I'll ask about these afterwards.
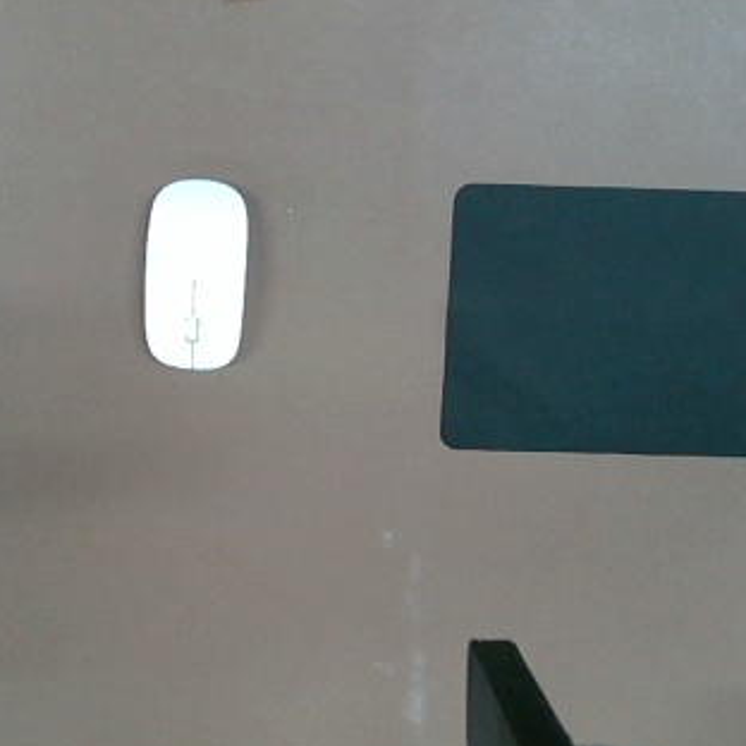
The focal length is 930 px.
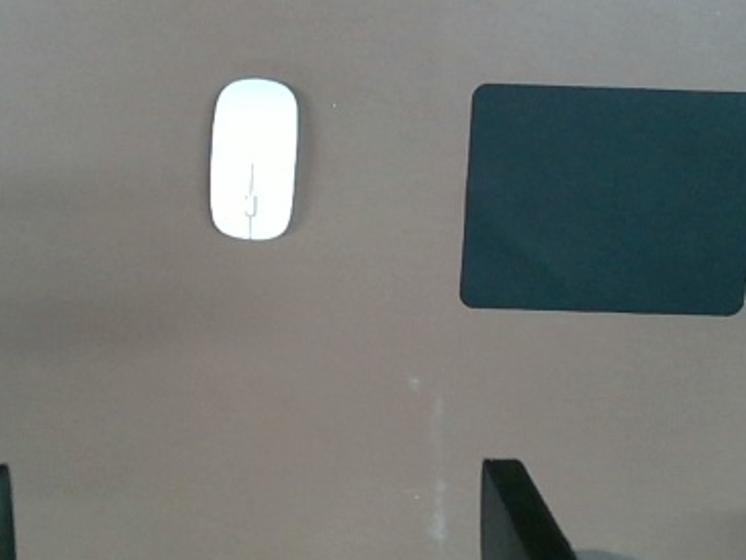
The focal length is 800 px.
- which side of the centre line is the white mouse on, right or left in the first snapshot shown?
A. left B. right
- A
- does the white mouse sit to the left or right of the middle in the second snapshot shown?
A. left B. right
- A
